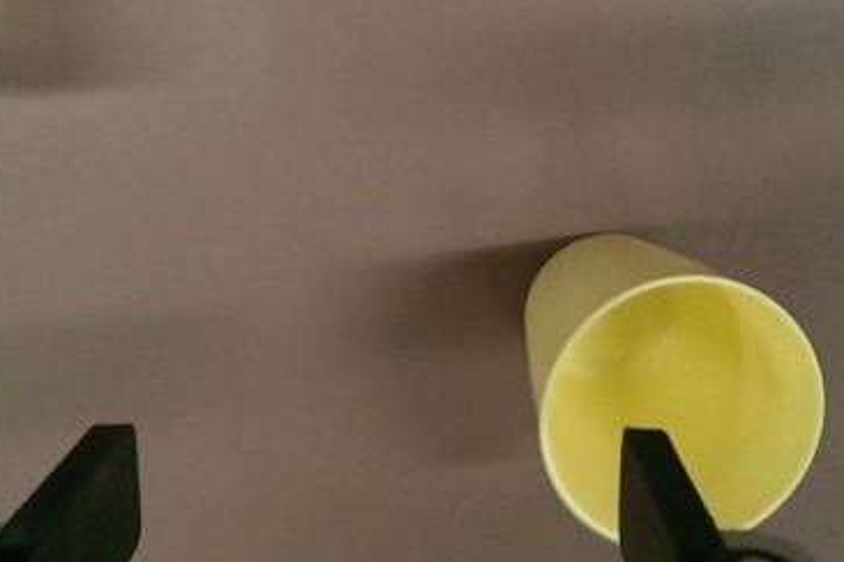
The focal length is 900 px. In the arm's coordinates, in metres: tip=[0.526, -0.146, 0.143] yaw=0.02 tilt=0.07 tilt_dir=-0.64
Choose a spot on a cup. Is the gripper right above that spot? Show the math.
Cup: at (644, 342)
Spot straight below the gripper: (380, 274)
Error right in the image ≈ 0.093 m
Error up in the image ≈ -0.028 m
Image right, in the arm's axes = (cos(yaw), sin(yaw)) = (cos(0.02), sin(0.02)) = (1.000, 0.020)
Image up, in the arm's axes = (-sin(yaw), cos(yaw)) = (-0.020, 1.000)
Move = error right × image right + error up × image up = 0.093 × (1.000, 0.020) + (-0.028) × (-0.020, 1.000) = (0.094, -0.026) m
Target = tip + move = (0.526, -0.146) + (0.094, -0.026) = (0.620, -0.172) m
Distance to move = √(0.094² + (-0.026)²) = 0.098 m
Lined up (within 0.02 m)? 0.098 ≥ 0.02, so no
